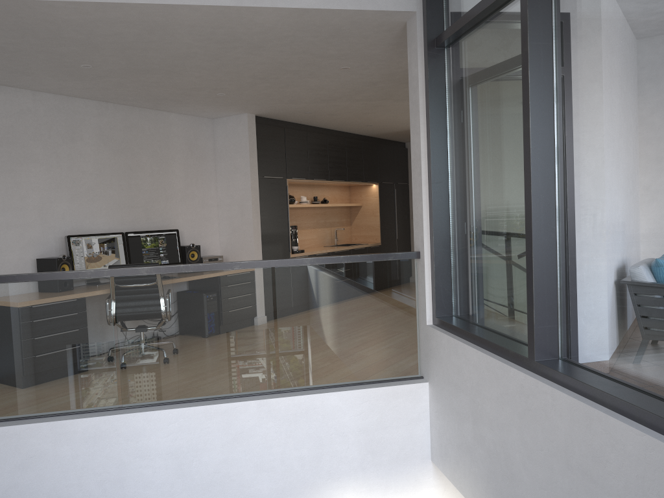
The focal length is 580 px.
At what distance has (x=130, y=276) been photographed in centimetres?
363

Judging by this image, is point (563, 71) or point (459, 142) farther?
point (459, 142)

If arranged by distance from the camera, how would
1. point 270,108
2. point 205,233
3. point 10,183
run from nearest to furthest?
point 10,183, point 270,108, point 205,233

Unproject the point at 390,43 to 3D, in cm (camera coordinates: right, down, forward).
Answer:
(46, -161, 452)

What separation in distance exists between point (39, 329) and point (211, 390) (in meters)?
1.12

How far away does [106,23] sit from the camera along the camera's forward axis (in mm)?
3795

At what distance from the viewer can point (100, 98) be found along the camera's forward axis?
6.03 meters

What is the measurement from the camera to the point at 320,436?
382cm

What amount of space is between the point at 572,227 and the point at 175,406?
2.60m

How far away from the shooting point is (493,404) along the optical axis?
119 inches

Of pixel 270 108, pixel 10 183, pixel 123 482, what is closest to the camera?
pixel 123 482

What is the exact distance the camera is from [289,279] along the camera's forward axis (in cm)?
383

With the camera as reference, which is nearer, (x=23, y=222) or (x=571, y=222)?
(x=571, y=222)

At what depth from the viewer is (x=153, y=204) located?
6.76 m

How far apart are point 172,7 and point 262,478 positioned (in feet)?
10.00

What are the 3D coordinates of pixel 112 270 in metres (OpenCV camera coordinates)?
(-1.37, 0.14, 3.59)

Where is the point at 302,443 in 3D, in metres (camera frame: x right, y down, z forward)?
(-0.20, 1.29, 3.80)

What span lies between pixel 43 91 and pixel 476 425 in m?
5.04

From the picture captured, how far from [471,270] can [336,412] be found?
1295 mm

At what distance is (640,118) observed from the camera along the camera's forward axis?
211cm

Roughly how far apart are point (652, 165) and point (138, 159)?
569 cm

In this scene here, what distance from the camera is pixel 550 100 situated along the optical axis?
263 cm

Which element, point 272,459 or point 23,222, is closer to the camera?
point 272,459
